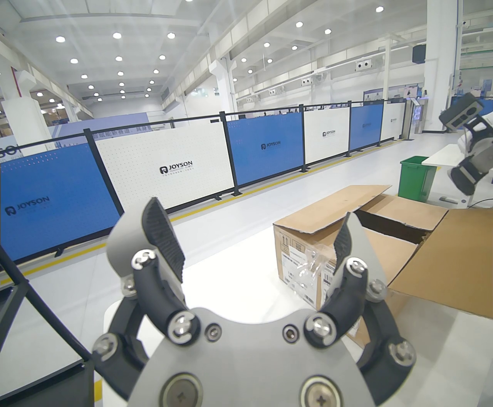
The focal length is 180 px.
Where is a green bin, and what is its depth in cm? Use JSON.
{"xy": [416, 177], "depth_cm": 169.8}
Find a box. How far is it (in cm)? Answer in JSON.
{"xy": [433, 253], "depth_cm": 25.2}
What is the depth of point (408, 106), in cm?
429.0
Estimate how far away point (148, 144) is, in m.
2.002
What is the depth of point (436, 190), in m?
2.007
